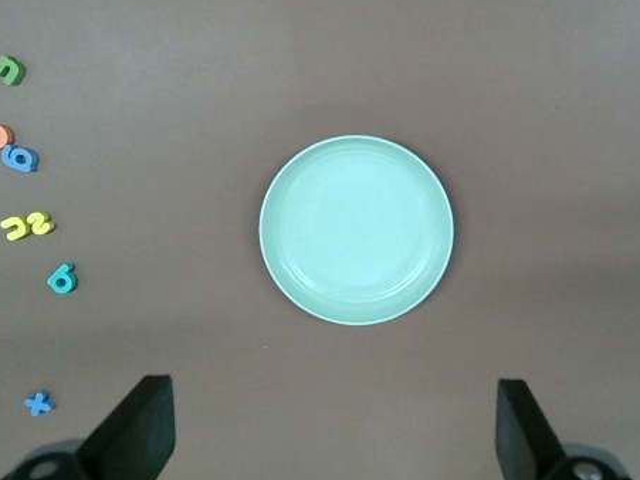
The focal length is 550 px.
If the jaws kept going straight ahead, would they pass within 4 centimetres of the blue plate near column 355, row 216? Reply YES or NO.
YES
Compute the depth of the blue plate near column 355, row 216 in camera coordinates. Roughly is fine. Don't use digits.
fifty-eight centimetres
